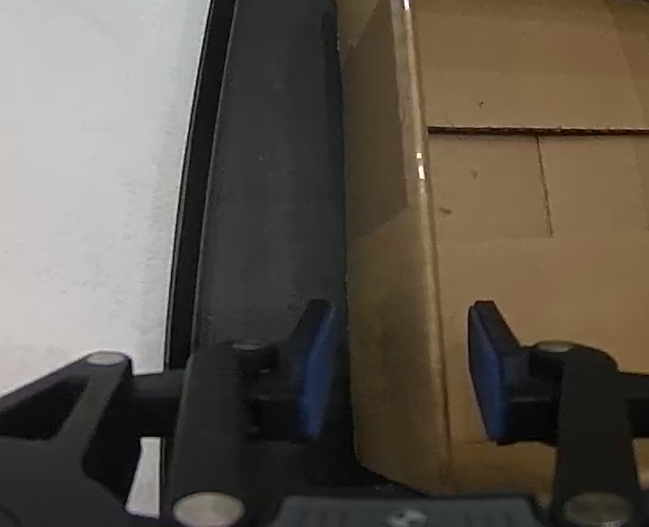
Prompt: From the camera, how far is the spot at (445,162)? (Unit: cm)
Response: 23.2

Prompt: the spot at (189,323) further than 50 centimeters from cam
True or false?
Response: False

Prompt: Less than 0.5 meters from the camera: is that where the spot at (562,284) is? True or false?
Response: True

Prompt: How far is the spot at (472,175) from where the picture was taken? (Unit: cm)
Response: 23.2

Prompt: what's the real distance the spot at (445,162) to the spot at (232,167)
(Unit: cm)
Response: 7.6

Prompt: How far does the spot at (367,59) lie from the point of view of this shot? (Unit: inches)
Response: 6.6

